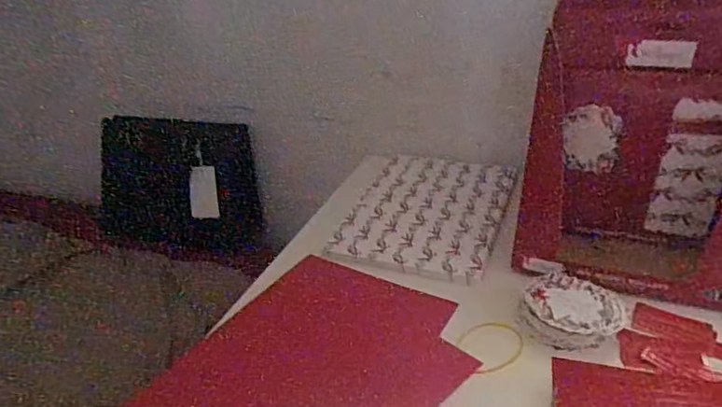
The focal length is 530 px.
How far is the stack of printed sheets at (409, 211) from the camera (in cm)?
64.9
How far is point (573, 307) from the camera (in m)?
0.445
